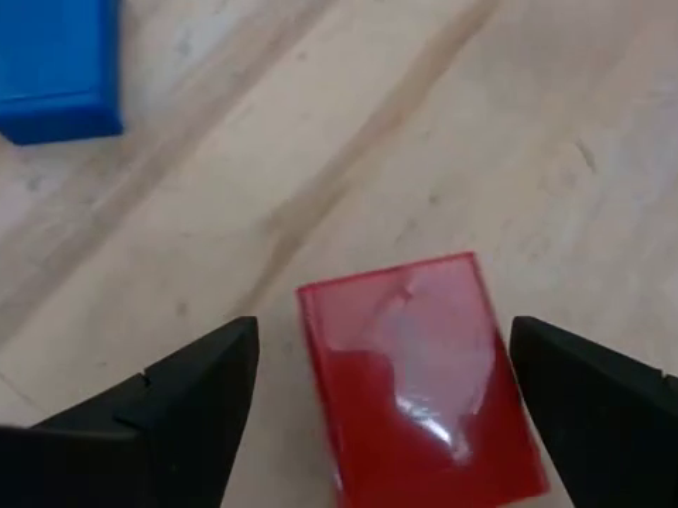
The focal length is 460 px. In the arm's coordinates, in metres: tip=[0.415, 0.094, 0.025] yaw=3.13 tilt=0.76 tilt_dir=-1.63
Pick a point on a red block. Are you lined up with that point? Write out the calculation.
Red block: at (421, 373)
Where the gripper would land if lowered straight down: (384, 337)
Offset right in the picture ~ 0.008 m
Offset up in the picture ~ -0.009 m
Picture right, in the arm's axes = (cos(yaw), sin(yaw)) = (cos(3.13), sin(3.13)) = (-1.000, 0.012)
Picture up, in the arm's axes = (-sin(yaw), cos(yaw)) = (-0.012, -1.000)
Move = offset right * picture right + offset up * picture up = 0.008 * (-1.000, 0.012) + (-0.009) * (-0.012, -1.000) = (-0.008, 0.009) m
Goal = tip + move = (0.415, 0.094) + (-0.008, 0.009) = (0.407, 0.103) m
Distance to move = sqrt((-0.008)**2 + 0.009**2) = 0.012 m
Lined up (within 0.02 m)? 0.012 < 0.02, so yes
